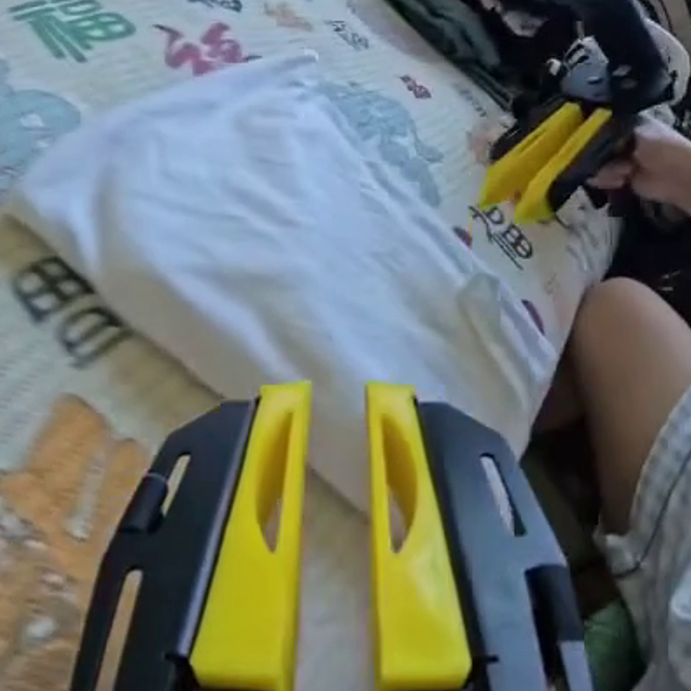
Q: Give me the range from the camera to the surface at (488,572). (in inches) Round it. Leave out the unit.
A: 3
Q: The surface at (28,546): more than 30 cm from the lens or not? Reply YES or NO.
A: NO
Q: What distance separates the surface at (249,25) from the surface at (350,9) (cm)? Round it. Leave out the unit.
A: 30
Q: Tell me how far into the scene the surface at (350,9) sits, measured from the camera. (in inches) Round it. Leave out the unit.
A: 28
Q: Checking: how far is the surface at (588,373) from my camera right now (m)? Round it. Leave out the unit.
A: 0.63
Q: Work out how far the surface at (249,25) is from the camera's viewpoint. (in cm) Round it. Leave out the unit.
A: 52
